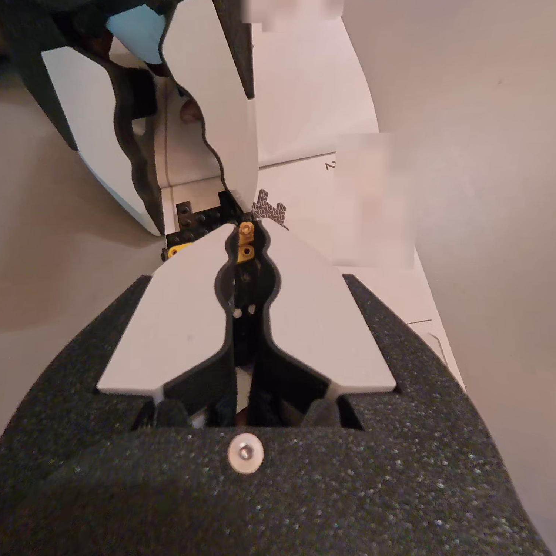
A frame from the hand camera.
depth at pixel (525,380): 0.143 m.
depth at pixel (72,187): 0.174 m.
depth at pixel (212,266): 0.097 m.
depth at pixel (288,108): 0.173 m.
depth at pixel (4,303): 0.162 m.
depth at pixel (260,371): 0.144 m.
3D distance between pixel (315,91) and pixel (260,371): 0.164 m.
direct distance pixel (288,108)–pixel (525,380): 0.178 m.
